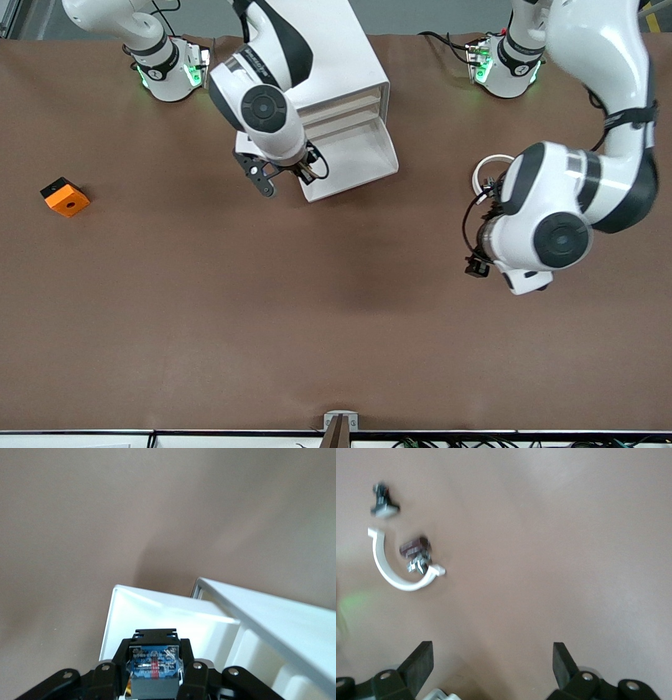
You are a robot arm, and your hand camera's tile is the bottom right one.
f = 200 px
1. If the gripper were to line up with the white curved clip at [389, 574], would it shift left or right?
left
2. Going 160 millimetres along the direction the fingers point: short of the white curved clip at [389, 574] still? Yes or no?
yes
